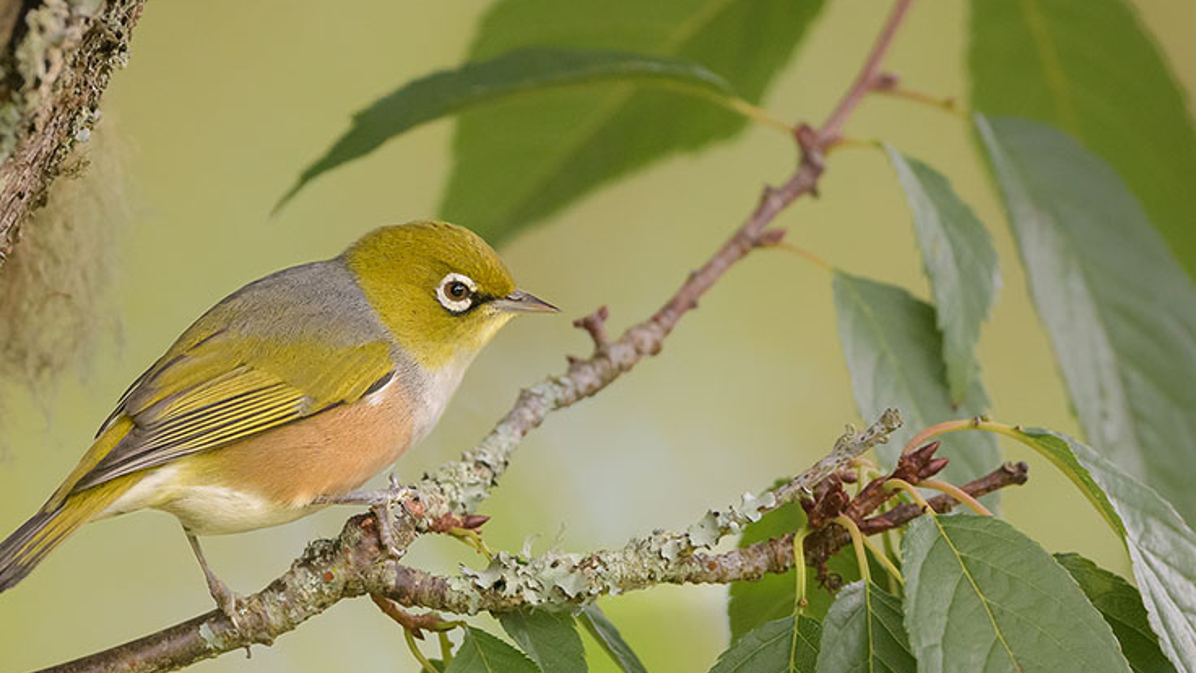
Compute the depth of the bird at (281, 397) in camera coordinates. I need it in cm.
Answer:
28.6
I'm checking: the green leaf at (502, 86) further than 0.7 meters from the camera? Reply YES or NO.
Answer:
NO
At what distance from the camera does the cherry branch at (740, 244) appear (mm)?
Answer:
368
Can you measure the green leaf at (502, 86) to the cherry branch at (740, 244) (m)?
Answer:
0.069
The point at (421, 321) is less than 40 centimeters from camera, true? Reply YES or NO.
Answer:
YES
